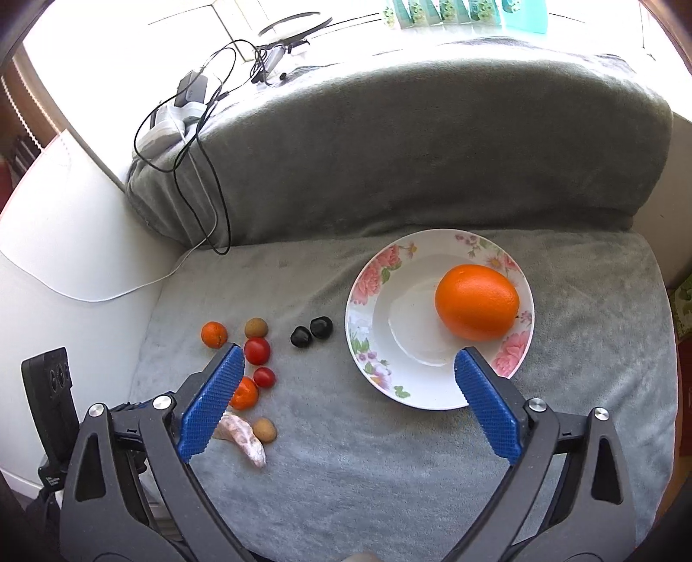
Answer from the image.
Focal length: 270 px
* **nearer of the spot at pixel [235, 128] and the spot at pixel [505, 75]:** the spot at pixel [505, 75]
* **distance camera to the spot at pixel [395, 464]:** 0.19 m
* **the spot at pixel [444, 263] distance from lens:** 0.27 m
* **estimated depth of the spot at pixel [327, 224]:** 0.37 m
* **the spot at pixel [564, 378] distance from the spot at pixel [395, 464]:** 0.18 m
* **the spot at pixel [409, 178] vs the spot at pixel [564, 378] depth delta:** 0.10 m
